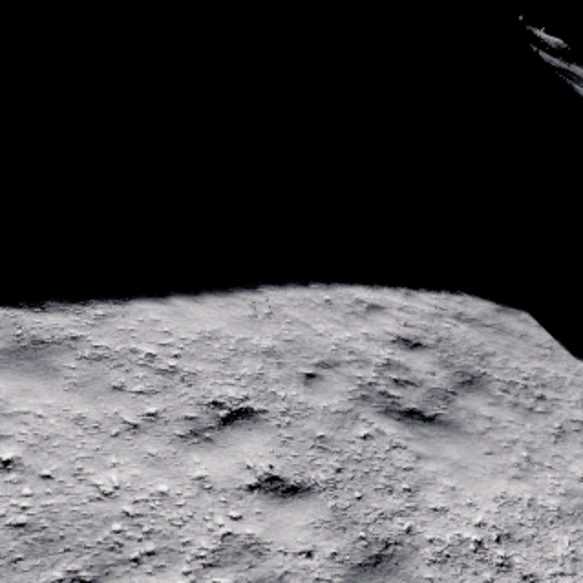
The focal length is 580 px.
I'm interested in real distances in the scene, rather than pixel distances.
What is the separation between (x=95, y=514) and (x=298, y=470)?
1.89 m

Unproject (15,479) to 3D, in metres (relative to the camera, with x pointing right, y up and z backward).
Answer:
(-2.13, -1.52, -4.97)

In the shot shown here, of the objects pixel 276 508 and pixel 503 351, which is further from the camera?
pixel 503 351

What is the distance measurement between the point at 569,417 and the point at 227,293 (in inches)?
221

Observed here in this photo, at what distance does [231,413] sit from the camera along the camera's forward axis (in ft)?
20.9

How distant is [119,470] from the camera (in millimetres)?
5295

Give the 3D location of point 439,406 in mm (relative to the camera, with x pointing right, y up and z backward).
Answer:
(2037, -1597, -7674)

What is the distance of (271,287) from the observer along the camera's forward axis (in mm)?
9310

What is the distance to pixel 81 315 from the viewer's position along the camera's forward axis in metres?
7.31

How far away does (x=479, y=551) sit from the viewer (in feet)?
17.9

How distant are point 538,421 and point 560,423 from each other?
0.46 m

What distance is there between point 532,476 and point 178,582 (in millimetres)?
4593

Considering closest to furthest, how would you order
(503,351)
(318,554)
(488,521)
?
(318,554) < (488,521) < (503,351)

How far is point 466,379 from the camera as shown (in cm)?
860

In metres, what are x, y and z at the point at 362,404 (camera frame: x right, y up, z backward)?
(0.91, -1.44, -7.19)

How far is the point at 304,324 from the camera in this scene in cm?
861

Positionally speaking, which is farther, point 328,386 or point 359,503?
point 328,386

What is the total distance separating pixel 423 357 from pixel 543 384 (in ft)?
7.83

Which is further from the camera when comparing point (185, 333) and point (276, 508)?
point (185, 333)

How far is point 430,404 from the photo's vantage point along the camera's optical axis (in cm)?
765

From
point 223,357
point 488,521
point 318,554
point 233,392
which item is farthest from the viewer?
point 223,357

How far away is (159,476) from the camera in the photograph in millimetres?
5342

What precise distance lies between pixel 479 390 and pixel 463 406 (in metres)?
0.72
